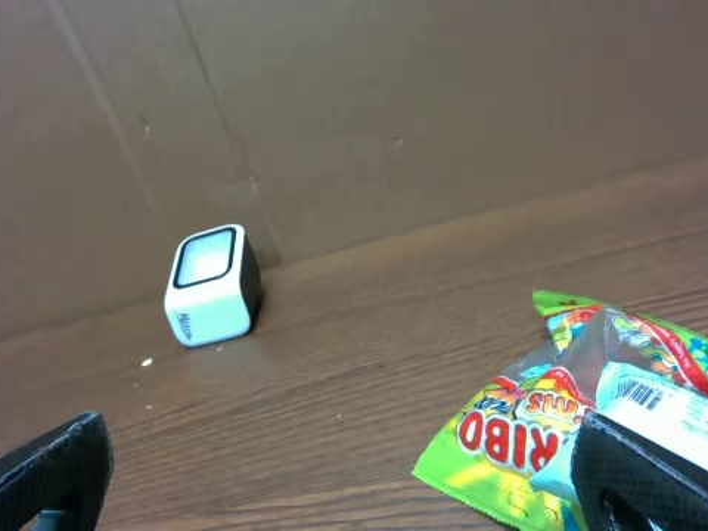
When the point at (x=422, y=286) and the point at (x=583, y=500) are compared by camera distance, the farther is the point at (x=422, y=286).
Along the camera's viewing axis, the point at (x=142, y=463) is 38 centimetres out.
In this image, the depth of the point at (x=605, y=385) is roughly 25 centimetres.
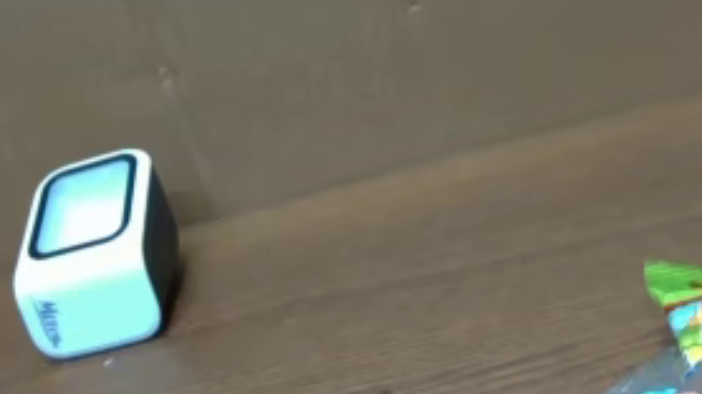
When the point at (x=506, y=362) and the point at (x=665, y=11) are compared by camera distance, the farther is the point at (x=665, y=11).
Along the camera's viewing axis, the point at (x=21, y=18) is 60 centimetres out.
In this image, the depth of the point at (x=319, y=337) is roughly 46 centimetres.
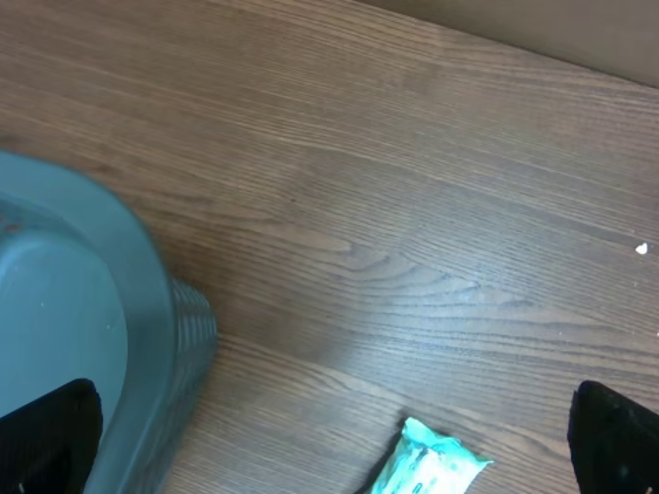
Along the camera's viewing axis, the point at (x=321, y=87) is 47 centimetres out.
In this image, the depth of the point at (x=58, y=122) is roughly 47 centimetres.
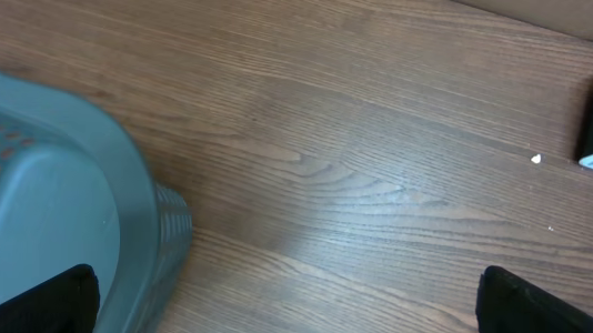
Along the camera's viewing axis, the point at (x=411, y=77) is 46 centimetres out.
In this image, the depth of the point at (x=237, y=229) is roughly 44 centimetres.
